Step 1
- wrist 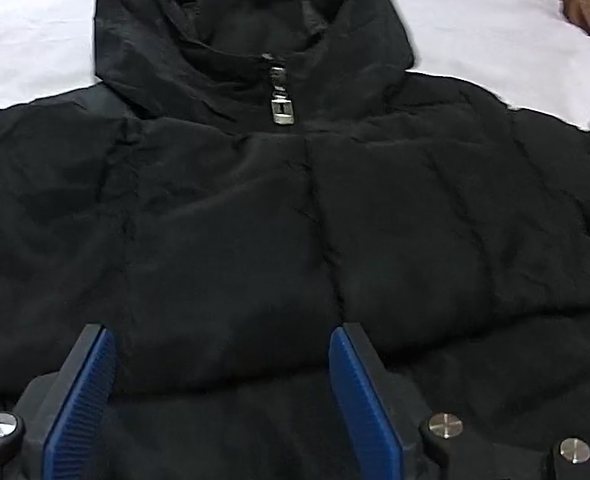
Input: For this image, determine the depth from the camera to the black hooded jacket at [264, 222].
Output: Around 226 mm
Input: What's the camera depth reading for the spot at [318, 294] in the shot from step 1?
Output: Around 211 mm
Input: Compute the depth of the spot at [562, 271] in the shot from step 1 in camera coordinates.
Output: Around 268 mm
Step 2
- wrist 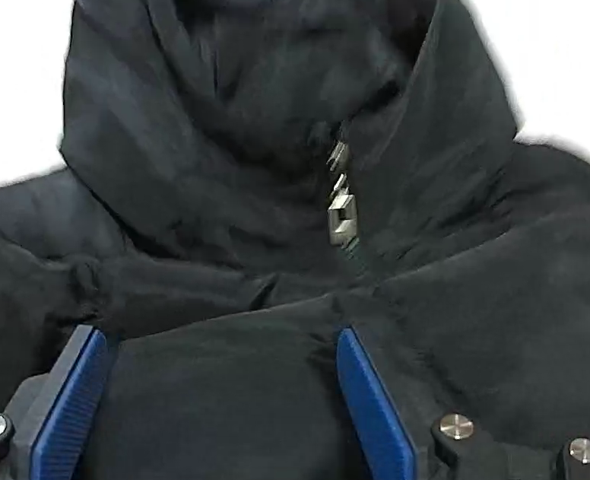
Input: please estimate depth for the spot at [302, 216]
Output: Around 214 mm
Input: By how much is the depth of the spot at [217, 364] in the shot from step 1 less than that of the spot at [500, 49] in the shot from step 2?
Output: 219 mm
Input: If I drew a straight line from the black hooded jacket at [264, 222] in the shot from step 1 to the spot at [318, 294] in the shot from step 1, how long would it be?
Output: Around 44 mm
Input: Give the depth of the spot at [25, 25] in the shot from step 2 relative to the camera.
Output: Around 313 mm
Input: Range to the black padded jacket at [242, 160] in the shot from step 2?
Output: Around 213 mm
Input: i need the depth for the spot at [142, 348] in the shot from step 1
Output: Around 179 mm
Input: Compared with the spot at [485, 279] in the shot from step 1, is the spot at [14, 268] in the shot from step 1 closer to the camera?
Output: Yes
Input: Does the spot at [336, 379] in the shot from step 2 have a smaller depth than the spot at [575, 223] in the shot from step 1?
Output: Yes
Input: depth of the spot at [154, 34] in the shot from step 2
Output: Around 234 mm
